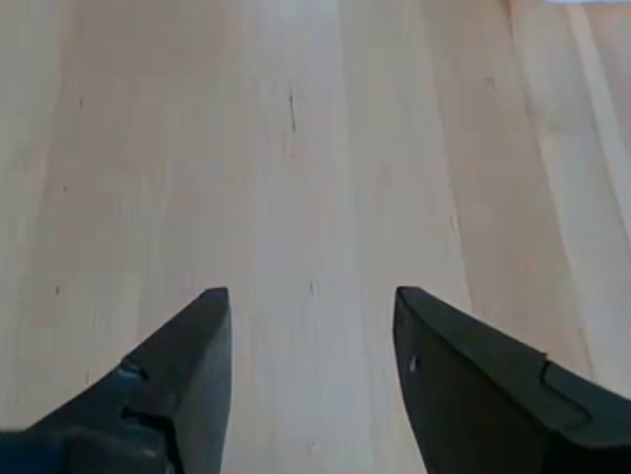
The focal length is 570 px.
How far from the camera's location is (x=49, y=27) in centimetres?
27.6

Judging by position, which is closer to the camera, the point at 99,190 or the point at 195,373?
the point at 195,373

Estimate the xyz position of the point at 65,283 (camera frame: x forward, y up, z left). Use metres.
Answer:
(0.227, -0.019, 0.103)

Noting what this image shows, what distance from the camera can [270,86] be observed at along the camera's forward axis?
281 mm

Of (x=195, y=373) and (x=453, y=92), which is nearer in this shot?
(x=195, y=373)

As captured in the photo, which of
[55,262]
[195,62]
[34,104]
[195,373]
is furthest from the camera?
[195,62]

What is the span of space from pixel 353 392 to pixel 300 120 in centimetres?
12.8

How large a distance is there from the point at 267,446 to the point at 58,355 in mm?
88

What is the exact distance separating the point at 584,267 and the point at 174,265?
181 millimetres

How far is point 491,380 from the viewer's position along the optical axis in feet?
0.238

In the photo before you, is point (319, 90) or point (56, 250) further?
point (319, 90)

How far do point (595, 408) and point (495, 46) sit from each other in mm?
283

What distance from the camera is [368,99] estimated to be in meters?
0.287

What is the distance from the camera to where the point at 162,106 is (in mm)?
267

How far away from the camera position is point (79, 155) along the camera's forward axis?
250 millimetres

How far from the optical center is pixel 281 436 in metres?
0.218

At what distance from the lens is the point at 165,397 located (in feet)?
0.216

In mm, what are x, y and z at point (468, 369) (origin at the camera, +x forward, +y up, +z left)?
(77, -17, -20)

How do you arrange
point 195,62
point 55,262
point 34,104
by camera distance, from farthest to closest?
point 195,62, point 34,104, point 55,262

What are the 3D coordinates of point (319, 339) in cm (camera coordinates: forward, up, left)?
(23.5, -4.2, -0.1)

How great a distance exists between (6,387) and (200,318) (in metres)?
0.160

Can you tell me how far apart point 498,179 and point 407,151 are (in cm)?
4.5

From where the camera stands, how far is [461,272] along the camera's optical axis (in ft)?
0.845
